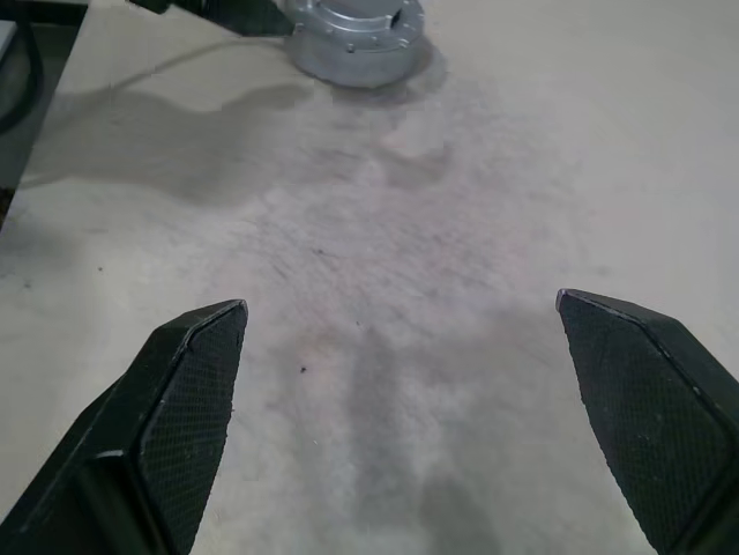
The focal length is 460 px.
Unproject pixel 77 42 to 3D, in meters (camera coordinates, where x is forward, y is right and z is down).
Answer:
(0.284, -0.179, -0.149)

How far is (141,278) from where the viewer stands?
0.669ft

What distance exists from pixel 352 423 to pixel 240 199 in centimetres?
12.6

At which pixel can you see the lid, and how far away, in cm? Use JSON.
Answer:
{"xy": [352, 34], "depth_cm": 26.5}

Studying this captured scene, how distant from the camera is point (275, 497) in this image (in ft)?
0.54

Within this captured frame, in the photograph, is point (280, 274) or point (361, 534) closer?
point (361, 534)

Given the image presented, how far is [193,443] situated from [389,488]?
118mm

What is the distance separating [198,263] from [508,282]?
0.15m

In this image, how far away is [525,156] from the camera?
0.897 ft

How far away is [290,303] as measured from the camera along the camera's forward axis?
205mm

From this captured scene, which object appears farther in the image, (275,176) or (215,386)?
(275,176)

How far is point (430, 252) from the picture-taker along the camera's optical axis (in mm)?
229

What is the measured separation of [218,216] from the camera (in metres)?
0.23

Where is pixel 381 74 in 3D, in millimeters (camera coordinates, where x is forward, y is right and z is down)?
(284, 13, -128)

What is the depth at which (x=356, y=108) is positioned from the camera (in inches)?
11.09

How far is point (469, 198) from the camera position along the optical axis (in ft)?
0.83

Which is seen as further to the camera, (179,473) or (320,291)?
(320,291)

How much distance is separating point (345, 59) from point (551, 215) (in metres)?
0.15
